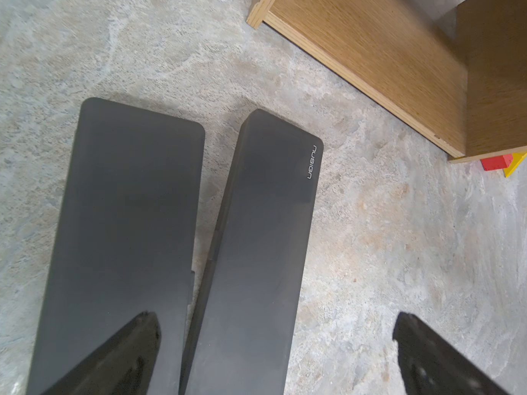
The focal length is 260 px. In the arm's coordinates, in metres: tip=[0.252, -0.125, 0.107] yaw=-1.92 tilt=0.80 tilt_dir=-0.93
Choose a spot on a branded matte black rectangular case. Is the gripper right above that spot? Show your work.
Branded matte black rectangular case: pixel (124, 244)
Where the gripper would land: (217, 282)
Gap right in the image ≈ -0.053 m
Gap up in the image ≈ 0.024 m
Image right, in the arm's axes = (cos(yaw), sin(yaw)) = (cos(-1.92), sin(-1.92)) = (-0.342, -0.940)
Image up, in the arm's axes = (-sin(yaw), cos(yaw)) = (0.940, -0.342)
Move = gap right * image right + gap up * image up = -0.053 * (-0.342, -0.940) + 0.024 * (0.940, -0.342) = (0.041, 0.042) m
Goal = tip + move = (0.252, -0.125) + (0.041, 0.042) = (0.293, -0.083) m
Distance to move = sqrt(0.041^2 + 0.042^2) = 0.059 m
Lined up (within 0.02 m)? 0.059 >= 0.02, so no
